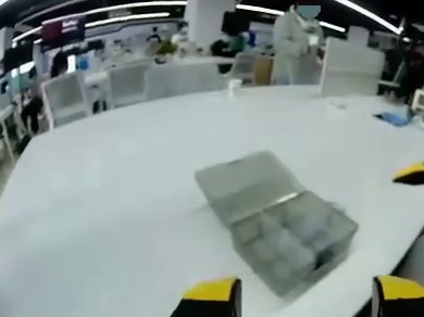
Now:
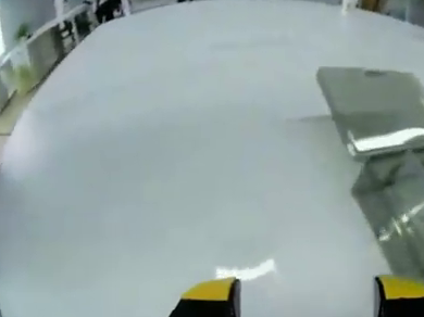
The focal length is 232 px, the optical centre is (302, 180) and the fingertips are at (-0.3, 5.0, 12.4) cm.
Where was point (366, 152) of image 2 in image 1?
[234, 221]
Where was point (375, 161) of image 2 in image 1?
[238, 225]
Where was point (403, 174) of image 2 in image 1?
[266, 227]
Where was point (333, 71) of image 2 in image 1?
[204, 170]
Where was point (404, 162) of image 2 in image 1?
[262, 220]
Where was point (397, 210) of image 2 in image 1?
[262, 255]
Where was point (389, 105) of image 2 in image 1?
[251, 181]
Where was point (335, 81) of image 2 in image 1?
[207, 178]
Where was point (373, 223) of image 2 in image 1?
[251, 266]
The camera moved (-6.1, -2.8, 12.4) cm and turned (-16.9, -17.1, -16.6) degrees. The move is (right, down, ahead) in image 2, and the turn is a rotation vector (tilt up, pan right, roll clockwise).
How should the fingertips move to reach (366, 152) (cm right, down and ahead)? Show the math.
In image 1: (234, 221)
Lens distortion: too large to triangulate
Depth by eye ~ 21.8 cm
Right of the camera ~ 6.3 cm
Down from the camera ~ -2.7 cm
From the fingertips = (right, down, depth) - fingertips = (6.3, -2.7, 21.8) - (-0.3, 5.0, 12.4) = (6.6, -7.7, 9.4) cm
Between the fingers? no
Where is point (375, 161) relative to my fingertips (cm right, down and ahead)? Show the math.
In image 1: (238, 225)
Lens distortion: too large to triangulate
Depth by eye ~ 20.7 cm
Right of the camera ~ 6.8 cm
Down from the camera ~ -1.8 cm
From the fingertips = (right, down, depth) - fingertips = (6.8, -1.8, 20.7) - (-0.3, 5.0, 12.4) = (7.1, -6.8, 8.3) cm
Between the fingers? no
